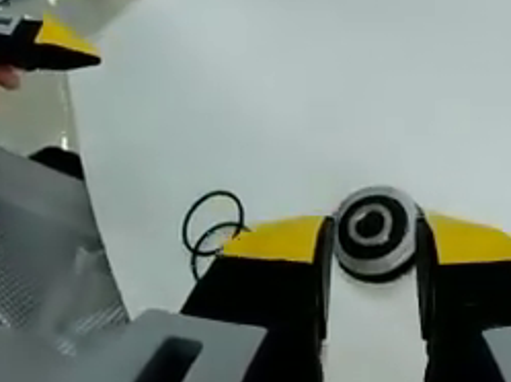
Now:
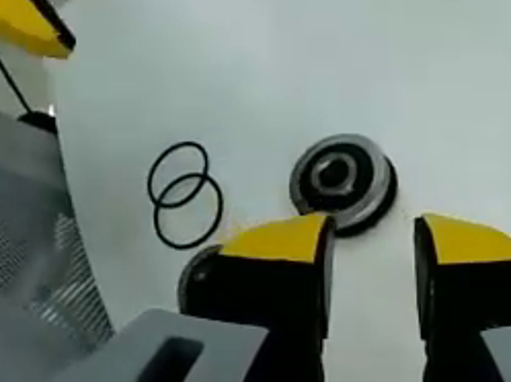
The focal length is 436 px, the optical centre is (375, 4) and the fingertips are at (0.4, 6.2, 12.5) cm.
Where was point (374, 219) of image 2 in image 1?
[407, 266]
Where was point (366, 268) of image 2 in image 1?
[399, 309]
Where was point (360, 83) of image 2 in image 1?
[377, 120]
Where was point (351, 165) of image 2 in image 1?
[387, 216]
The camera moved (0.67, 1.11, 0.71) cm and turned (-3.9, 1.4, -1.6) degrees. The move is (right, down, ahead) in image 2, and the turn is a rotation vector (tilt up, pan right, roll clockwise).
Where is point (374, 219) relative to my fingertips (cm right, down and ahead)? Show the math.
Match in image 1: (407, 266)
Lens distortion: too large to triangulate
Depth ≈ 15.2 cm
Right of the camera ≈ 0.0 cm
Down from the camera ≈ 8.2 cm
Offset = (right, down, depth) - fingertips = (0.0, 8.2, 15.2) - (0.4, 6.2, 12.5) = (-0.4, 2.0, 2.7) cm
Between the fingers? no
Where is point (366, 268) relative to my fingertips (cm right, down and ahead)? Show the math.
Match in image 1: (399, 309)
Lens distortion: too large to triangulate
Depth ≈ 14.6 cm
Right of the camera ≈ -0.4 cm
Down from the camera ≈ 10.1 cm
Offset = (right, down, depth) - fingertips = (-0.4, 10.1, 14.6) - (0.4, 6.2, 12.5) = (-0.8, 3.9, 2.1) cm
Between the fingers? no
